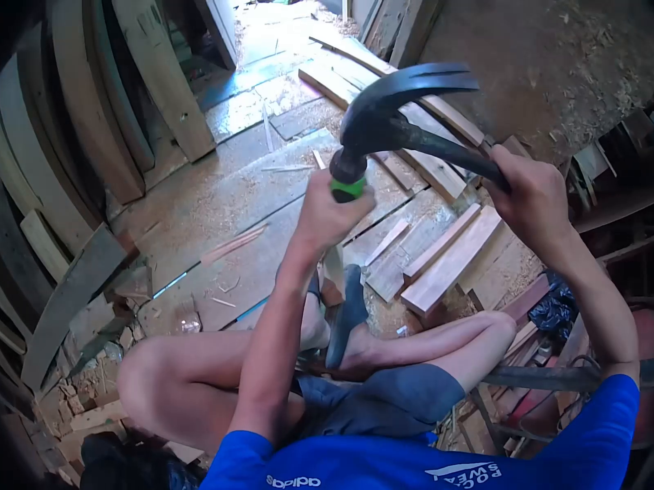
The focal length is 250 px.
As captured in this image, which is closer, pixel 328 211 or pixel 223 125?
pixel 328 211

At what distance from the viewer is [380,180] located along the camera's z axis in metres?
0.759

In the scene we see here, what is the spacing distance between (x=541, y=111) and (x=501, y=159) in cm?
77.4

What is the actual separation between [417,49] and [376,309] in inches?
39.32

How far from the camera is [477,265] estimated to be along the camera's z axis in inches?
26.87

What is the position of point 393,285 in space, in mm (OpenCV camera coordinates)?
(180, 111, 663)

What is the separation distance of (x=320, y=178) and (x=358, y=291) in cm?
37.6

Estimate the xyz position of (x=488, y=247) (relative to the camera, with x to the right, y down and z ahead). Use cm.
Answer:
(51.9, 1.0, 69.2)

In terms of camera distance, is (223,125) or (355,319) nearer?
(355,319)

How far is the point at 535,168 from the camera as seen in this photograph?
0.492ft

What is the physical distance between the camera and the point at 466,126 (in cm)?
73.8

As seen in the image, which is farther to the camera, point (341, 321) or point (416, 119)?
point (416, 119)

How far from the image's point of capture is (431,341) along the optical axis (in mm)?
530

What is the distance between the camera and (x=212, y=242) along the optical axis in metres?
0.642

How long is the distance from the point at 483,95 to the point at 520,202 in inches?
33.49

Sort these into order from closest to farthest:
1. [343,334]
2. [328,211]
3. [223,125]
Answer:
1. [328,211]
2. [343,334]
3. [223,125]

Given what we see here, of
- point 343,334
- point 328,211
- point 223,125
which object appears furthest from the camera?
point 223,125

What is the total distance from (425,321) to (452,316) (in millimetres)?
130

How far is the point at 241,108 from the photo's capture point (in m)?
0.748

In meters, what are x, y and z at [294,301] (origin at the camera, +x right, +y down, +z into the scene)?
(-0.038, 0.065, 0.283)

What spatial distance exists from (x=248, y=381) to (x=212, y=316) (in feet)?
1.211

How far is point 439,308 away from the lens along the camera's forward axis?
2.096 ft

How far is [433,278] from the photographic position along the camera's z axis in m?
0.627
